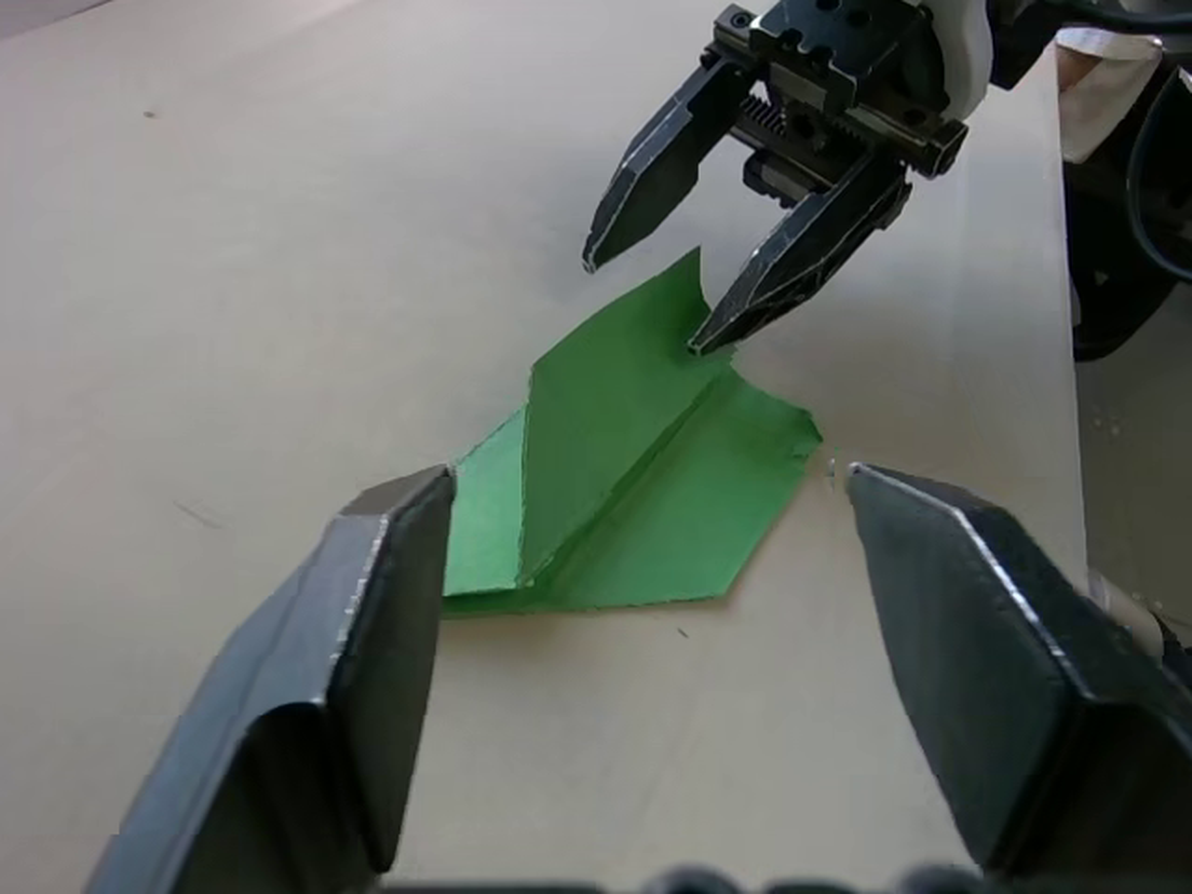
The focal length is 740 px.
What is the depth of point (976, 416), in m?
0.235
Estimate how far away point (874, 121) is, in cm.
18.9
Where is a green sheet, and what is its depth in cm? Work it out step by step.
Location: (643, 470)
Endpoints: (530, 372), (685, 598)
Apparent size = √((685 - 530)² + (598 - 372)²) = 274 px
Real size ≈ 6.8 cm
Distance = focal length × real size / apparent size = 740 × 6.8 / 274 = 18.4 cm
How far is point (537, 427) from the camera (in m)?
0.183
